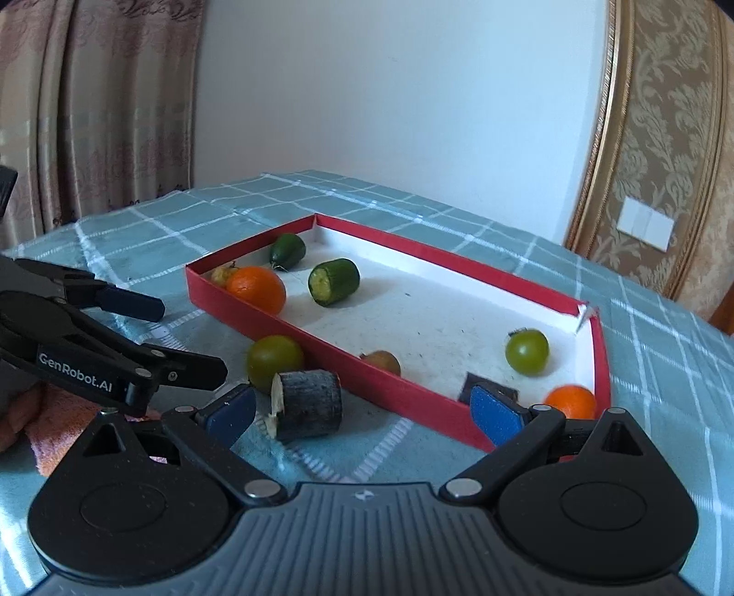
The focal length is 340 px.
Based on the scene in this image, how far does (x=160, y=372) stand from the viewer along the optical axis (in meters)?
0.133

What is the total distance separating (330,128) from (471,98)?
40.5cm

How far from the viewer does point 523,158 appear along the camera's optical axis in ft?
2.501

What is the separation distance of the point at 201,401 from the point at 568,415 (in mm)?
209

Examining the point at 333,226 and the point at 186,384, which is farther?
the point at 333,226

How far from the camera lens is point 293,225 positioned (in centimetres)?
35.5

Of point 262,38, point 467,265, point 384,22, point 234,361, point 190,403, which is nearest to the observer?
point 190,403

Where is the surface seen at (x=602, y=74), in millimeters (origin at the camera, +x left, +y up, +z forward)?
(-558, 543, 518)

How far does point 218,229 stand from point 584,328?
17.06 inches

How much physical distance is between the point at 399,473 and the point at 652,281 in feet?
3.057

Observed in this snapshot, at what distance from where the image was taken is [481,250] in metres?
0.471

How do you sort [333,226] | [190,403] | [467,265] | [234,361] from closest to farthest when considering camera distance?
[190,403] → [234,361] → [467,265] → [333,226]

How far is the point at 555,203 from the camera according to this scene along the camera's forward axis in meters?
0.783

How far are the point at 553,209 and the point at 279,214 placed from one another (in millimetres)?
712

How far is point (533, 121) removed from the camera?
0.708 m

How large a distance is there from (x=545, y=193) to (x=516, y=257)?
46.4 centimetres

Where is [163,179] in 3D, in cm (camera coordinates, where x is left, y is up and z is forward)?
(71.0, 44.6, 100.1)

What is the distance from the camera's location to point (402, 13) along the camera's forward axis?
0.668 meters

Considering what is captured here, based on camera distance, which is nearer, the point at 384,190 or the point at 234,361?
the point at 234,361

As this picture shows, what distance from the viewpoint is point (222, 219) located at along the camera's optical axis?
435 millimetres

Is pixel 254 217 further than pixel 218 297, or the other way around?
pixel 254 217

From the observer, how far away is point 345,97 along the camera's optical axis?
0.833m

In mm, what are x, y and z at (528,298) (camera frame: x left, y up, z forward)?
(-160, 8, 309)
